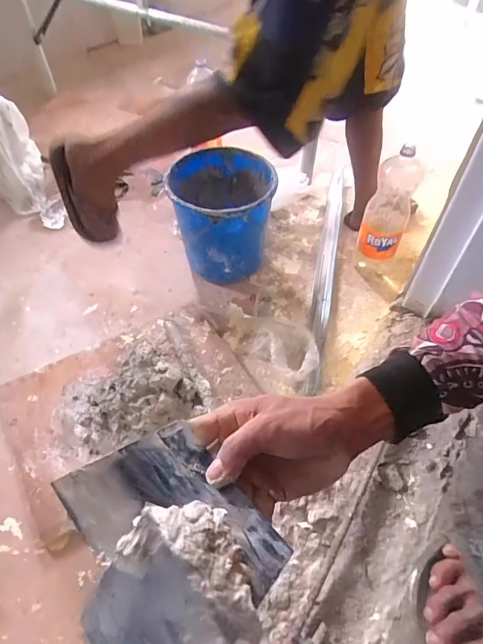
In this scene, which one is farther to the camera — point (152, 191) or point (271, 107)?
point (152, 191)

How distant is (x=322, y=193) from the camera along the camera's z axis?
1256 mm

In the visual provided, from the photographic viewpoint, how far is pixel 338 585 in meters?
0.449

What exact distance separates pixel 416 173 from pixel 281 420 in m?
0.775

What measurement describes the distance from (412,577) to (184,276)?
839mm

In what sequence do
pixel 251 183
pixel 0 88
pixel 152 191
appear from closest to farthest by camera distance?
pixel 251 183
pixel 152 191
pixel 0 88

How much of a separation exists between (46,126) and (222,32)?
2.570ft

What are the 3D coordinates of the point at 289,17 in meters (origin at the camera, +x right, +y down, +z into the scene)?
(0.080, -0.501, 0.677)

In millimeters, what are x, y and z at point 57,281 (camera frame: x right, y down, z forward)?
(-491, -107, 1098)

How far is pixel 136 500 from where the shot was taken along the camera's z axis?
279 millimetres

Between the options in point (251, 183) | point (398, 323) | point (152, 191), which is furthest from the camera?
point (152, 191)

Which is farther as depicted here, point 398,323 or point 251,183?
point 251,183

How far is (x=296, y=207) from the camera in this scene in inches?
48.23

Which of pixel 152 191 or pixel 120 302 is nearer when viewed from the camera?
pixel 120 302

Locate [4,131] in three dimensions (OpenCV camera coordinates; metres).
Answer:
(-0.729, -0.587, 1.268)

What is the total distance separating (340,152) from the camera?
145.2 cm

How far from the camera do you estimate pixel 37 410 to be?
85.7 cm

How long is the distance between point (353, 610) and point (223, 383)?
1.658ft

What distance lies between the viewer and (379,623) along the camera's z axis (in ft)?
1.377

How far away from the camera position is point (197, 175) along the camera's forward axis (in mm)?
1069

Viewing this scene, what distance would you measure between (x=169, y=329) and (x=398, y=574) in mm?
667

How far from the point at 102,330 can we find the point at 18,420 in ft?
0.882

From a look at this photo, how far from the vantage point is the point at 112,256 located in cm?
113.8
